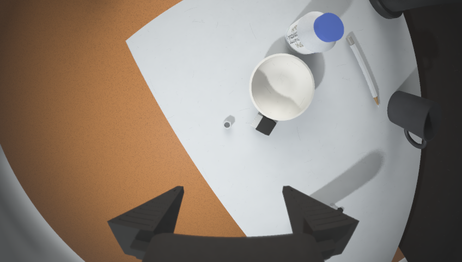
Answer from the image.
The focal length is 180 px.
**Question:** Which way is the key from the fingertips, left or right, and how far?
**Answer:** right by 9.7in

**Question:** Does aligning the hand with the bowl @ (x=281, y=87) involve moving right?
**Answer:** yes

**Question:** How much should the end effector move right or left, up or down, and forward or back to get to the bottle?
**Answer:** right by 3.3in, up by 4.8in and forward by 3.1in

**Question:** Test item: indicate whether the mug is located left or right of the gripper.
**Answer:** right

**Question:** State the lateral offset of the nut with respect to the gripper tips.
**Answer:** left by 0.3in

